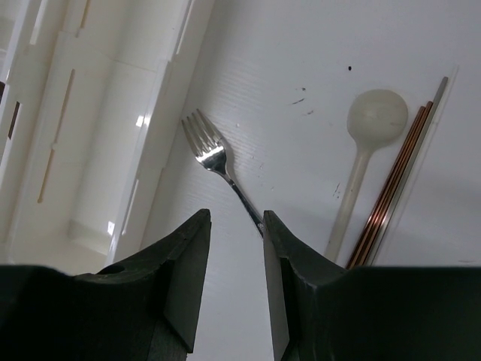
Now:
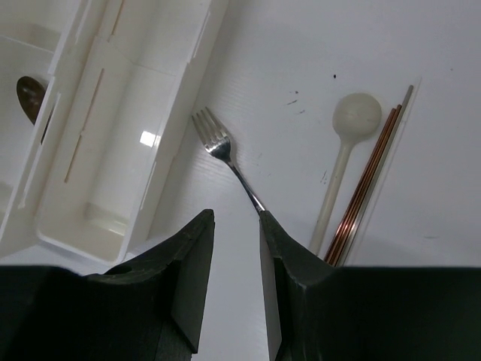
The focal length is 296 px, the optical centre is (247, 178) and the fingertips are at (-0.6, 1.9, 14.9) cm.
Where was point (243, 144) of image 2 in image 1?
[241, 152]
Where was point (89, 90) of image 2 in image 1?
[57, 96]
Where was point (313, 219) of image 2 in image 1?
[324, 239]
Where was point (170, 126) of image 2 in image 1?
[154, 131]
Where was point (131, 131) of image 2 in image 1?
[113, 137]
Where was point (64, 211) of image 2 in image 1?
[41, 234]
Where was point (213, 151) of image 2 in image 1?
[206, 162]
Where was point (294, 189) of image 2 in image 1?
[302, 205]
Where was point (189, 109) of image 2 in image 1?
[177, 112]
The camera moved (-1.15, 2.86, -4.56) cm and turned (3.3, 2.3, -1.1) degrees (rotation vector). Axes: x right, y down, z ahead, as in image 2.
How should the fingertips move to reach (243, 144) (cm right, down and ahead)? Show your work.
Match in image 1: (241, 152)
Lens distortion: small
With the camera's turn undone = (241, 152) rotated by (-3.3, -2.3, 1.1) degrees = (229, 169)
Parallax in y = 169 - 144 = 25 px
Pixels from centre = 169 - 178 = -9 px
Depth = (focal length · move down - pixels from centre · move ahead) / parallax = (296 · 2.86 - (-9) · (-4.56)) / 25 = (846.56 - 41.04) / 25 = 805.52 / 25 = 32.2 cm
Right of the camera = (x - centre x) · depth / focal length = (243 - 247) · 32.2 / 296 = -0.4 cm
Down from the camera = (y - centre y) · depth / focal length = (144 - 178) · 32.2 / 296 = -3.7 cm
From the fingertips = (right, down, depth) - fingertips = (-0.4, -3.7, 32.2) - (-0.6, 1.9, 14.9) = (0.2, -5.6, 17.3) cm
Would closing now pinch that exact spot? no
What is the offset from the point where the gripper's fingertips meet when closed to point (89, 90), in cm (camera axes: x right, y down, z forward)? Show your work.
Match in image 1: (57, 96)
Lens distortion: small
With the camera's turn undone = (57, 96) rotated by (-3.3, -2.3, 1.1) degrees = (44, 108)
Parallax in x = 44 - 89 = -45 px
Pixels from centre = 44 - 247 = -203 px
Depth = (focal length · move right - pixels from centre · move ahead) / parallax = (296 · (-1.15) - (-203) · (-4.56)) / (-45) = (-340.4 - 925.68) / (-45) = -1266.08 / (-45) = 28.1 cm
Right of the camera ≈ -15.2 cm
Down from the camera ≈ -8.5 cm
From the fingertips = (right, down, depth) - fingertips = (-15.2, -8.5, 28.1) - (-0.6, 1.9, 14.9) = (-14.6, -10.4, 13.2) cm
Would closing now pinch that exact spot? no
